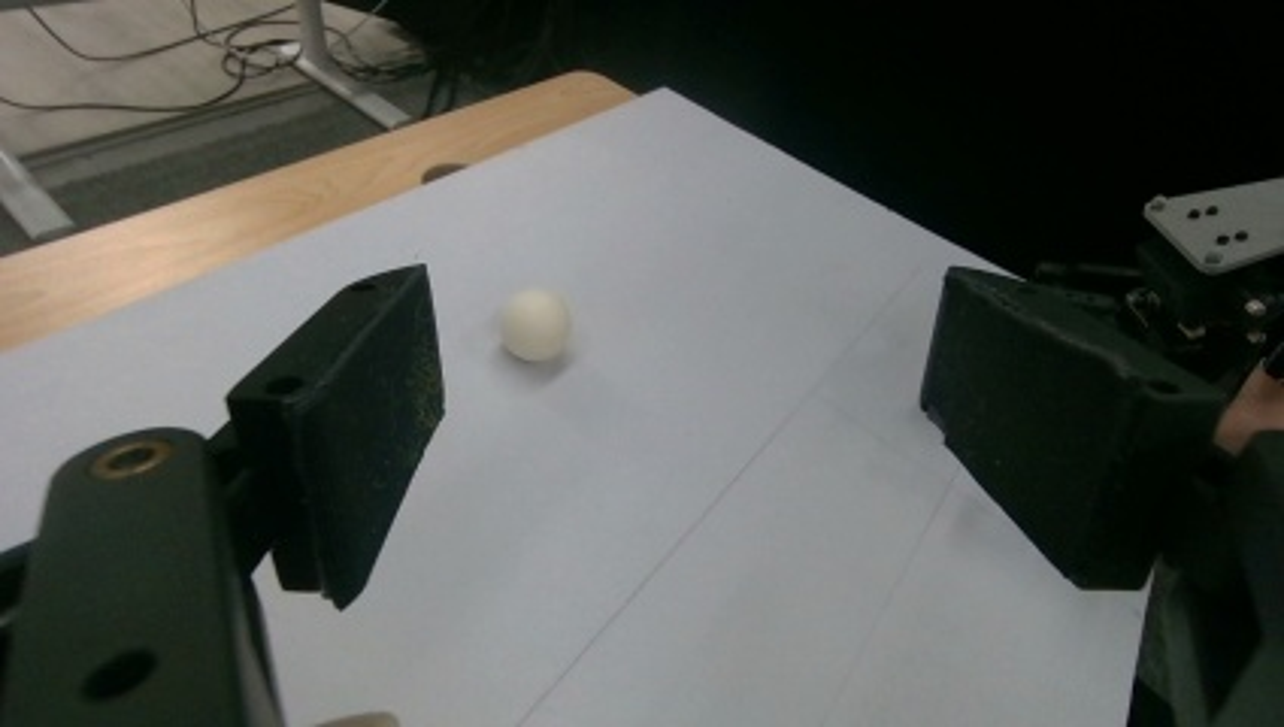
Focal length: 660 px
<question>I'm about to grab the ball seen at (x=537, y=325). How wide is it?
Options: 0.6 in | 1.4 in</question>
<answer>1.4 in</answer>
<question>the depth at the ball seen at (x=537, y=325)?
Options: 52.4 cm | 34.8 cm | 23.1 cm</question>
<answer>34.8 cm</answer>
